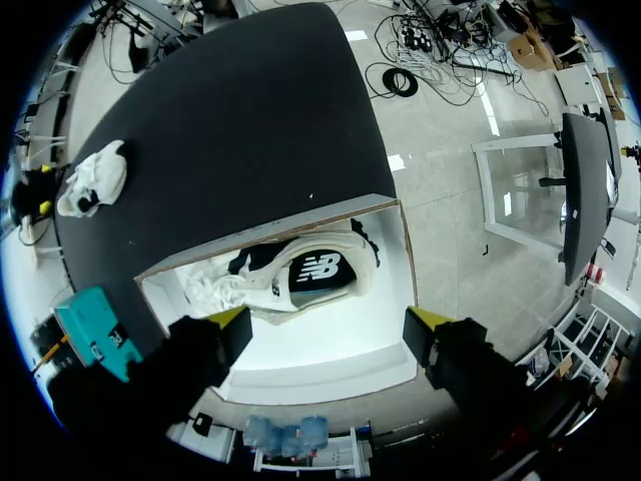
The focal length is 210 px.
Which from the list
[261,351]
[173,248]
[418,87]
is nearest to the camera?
[173,248]

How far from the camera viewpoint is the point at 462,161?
101.7 cm

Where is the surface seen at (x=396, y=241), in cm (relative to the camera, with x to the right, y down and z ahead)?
(8.4, 0.6, 23.8)

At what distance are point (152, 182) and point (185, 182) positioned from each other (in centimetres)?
8.6

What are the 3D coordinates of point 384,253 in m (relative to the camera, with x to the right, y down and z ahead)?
(0.090, 0.026, 0.313)

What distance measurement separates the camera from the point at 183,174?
0.918 feet

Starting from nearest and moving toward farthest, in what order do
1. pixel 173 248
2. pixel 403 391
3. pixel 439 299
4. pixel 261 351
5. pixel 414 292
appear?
pixel 414 292 < pixel 173 248 < pixel 261 351 < pixel 439 299 < pixel 403 391

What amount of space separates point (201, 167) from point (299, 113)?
0.172 m

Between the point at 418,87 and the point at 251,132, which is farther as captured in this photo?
the point at 418,87

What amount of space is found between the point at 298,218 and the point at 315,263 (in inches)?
2.35

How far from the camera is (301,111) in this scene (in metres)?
0.264

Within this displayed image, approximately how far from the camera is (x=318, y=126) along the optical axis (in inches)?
10.65

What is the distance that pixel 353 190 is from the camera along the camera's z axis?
0.292 meters

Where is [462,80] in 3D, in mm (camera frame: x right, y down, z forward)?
(906, -1026, 876)

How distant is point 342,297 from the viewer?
225 millimetres

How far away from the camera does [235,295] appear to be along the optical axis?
0.220 meters

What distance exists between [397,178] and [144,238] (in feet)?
3.579

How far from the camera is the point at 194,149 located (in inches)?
10.67

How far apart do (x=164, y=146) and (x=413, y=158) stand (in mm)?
1100

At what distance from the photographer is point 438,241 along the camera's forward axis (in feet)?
3.716

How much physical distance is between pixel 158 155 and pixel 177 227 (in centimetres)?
13.9

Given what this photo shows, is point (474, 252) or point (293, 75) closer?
point (293, 75)

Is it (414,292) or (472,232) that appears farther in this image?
(472,232)
